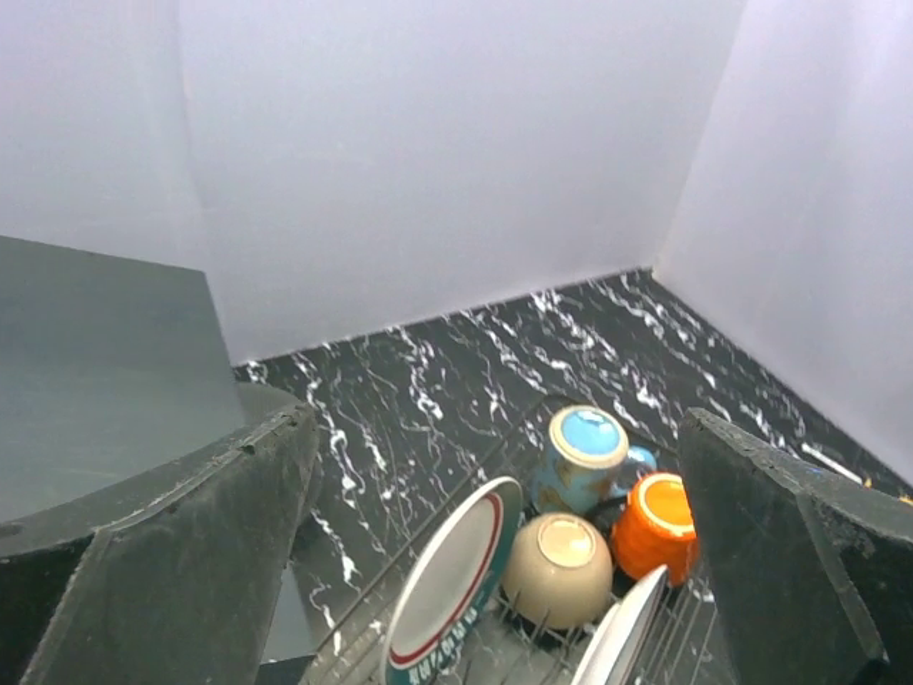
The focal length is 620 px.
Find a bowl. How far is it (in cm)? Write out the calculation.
Position in the image: (559, 568)
Edges: (544, 628), (580, 518)
Size in pixels = √((580 − 544)² + (628 − 518)²) = 116 px
Physical size ≈ 10.8 cm
Distance from the camera = focal length × physical size ÷ size in pixels = 620 × 10.8 ÷ 116 = 57.7 cm
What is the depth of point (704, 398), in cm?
93.5
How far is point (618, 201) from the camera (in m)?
1.061
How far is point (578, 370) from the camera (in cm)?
93.6
